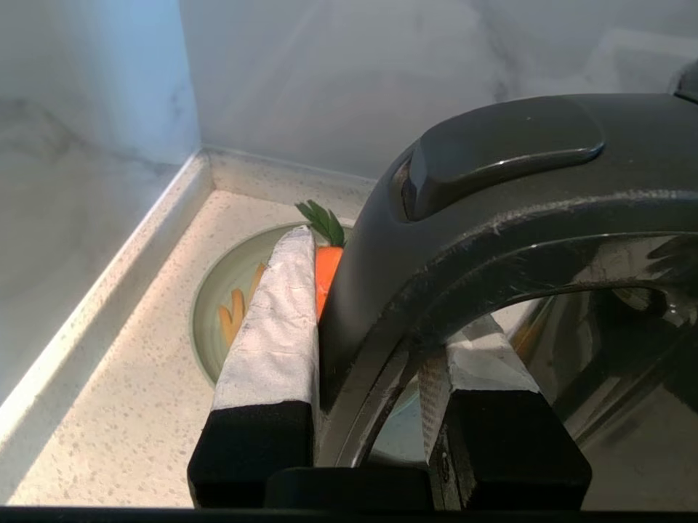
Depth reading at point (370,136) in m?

0.434 m

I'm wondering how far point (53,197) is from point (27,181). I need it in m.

0.025 m

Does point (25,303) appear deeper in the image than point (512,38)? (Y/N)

N

